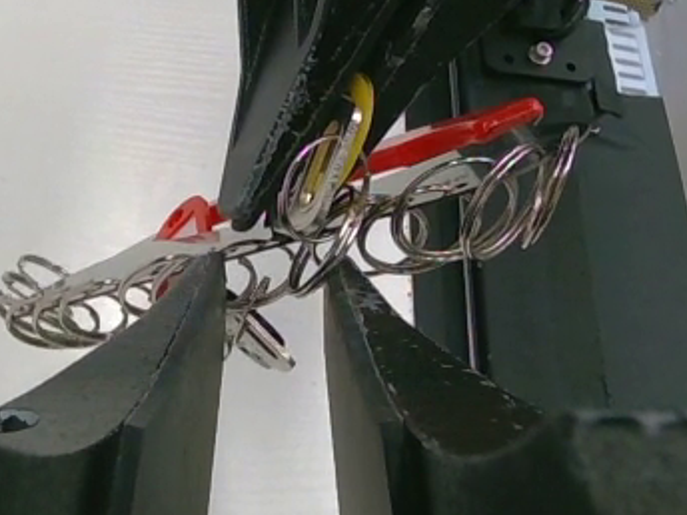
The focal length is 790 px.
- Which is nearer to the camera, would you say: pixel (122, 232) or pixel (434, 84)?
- Pixel (122, 232)
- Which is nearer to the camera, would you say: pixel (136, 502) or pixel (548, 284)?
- Pixel (136, 502)
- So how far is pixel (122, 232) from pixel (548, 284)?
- About 22.0 cm
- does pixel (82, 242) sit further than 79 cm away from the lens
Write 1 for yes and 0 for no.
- 0
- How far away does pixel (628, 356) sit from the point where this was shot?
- About 41.9 cm
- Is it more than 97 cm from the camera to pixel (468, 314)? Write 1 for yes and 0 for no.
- 0
